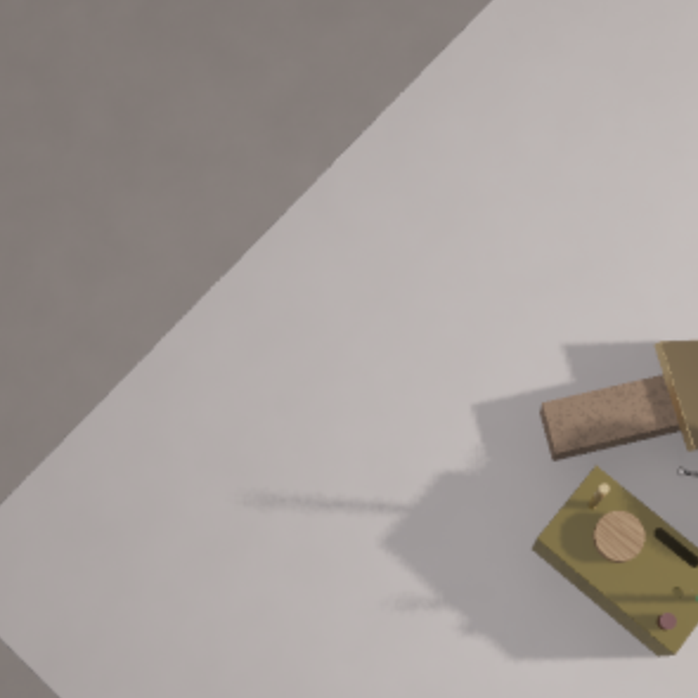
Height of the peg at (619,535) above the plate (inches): 0.5
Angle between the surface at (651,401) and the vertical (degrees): 90
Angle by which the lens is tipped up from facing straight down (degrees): 18
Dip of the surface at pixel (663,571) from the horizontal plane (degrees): 0
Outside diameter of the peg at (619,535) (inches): 1.3
